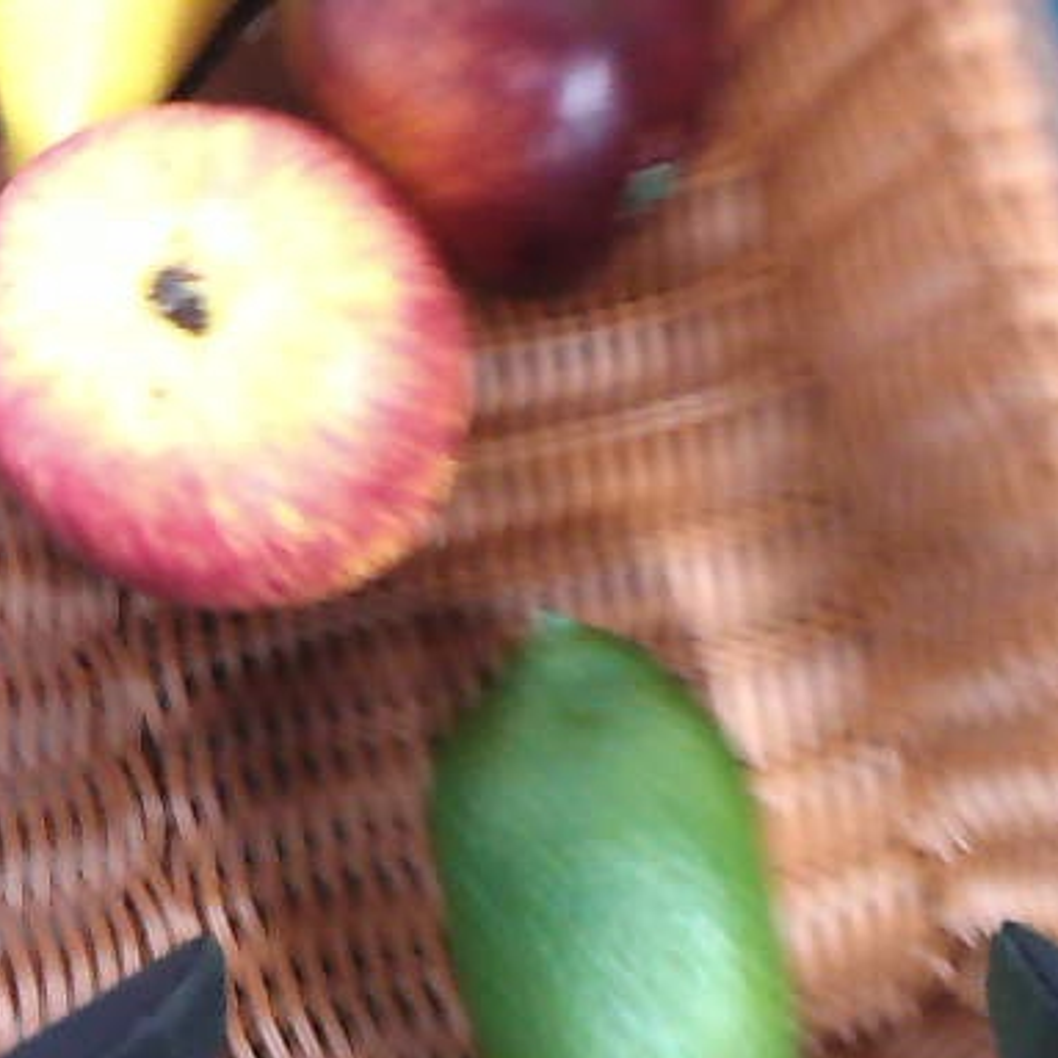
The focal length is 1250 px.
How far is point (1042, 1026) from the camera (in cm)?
10.7
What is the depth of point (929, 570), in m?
0.21
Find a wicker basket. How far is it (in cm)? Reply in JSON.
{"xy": [1006, 689], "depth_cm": 20.2}
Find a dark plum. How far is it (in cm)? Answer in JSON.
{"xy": [509, 109], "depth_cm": 18.0}
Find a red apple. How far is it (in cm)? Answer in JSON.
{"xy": [208, 354], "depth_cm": 15.9}
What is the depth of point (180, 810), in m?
0.22
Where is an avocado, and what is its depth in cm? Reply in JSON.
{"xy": [614, 954], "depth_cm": 17.0}
